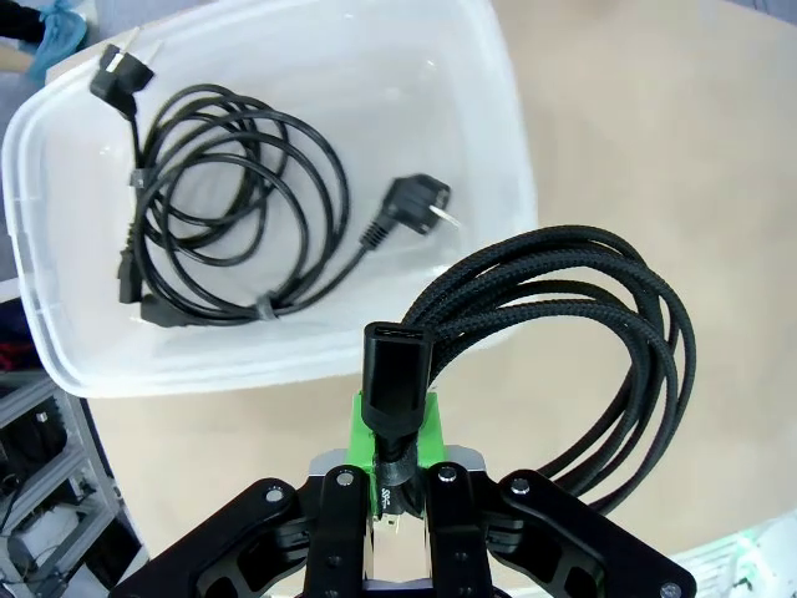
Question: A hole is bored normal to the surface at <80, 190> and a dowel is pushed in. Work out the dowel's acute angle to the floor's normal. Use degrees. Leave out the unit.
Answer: 82

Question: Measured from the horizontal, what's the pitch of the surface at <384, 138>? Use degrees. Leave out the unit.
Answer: 3

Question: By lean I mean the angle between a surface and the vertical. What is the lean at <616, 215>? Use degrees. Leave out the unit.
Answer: 90

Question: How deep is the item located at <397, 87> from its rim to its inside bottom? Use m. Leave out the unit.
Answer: 0.104

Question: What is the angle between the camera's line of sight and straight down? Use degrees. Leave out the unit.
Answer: 12

